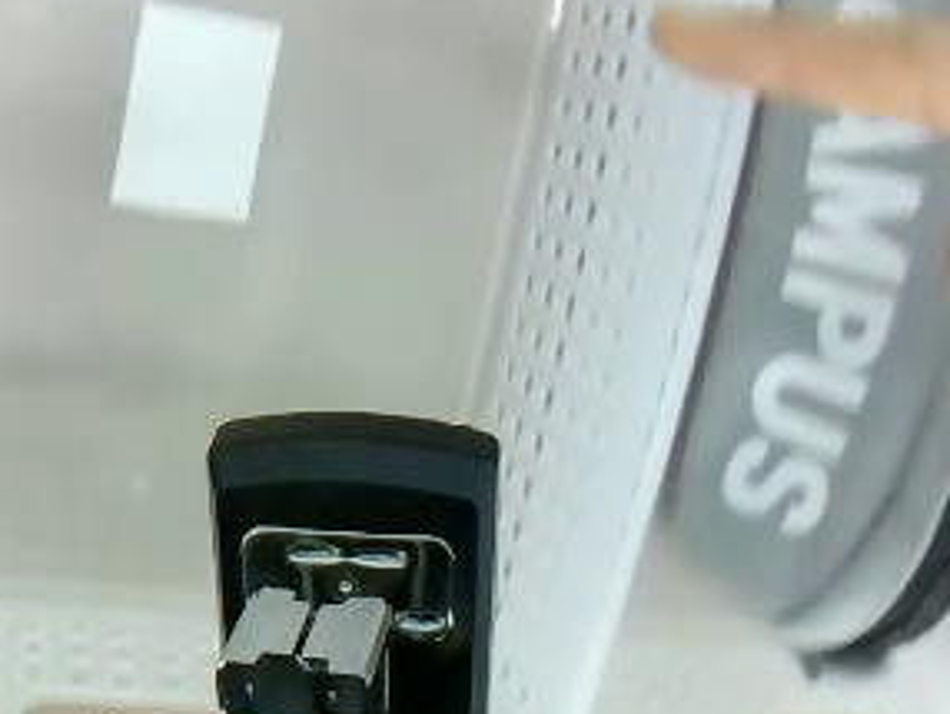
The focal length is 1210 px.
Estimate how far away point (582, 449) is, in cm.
29.6
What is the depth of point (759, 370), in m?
0.331
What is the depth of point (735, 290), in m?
0.342
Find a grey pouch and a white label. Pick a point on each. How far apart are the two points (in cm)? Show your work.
Grey pouch: at (832, 483), depth ≈ 30.4 cm
White label: at (204, 61), depth ≈ 29.2 cm
Offset across the image ≈ 19.7 cm
Depth offset = 30.4 - 29.2 = 1.2 cm
Straight-line distance = √(offset across the image² + depth offset²) = √(19.7² + 1.2²) = 19.7 cm
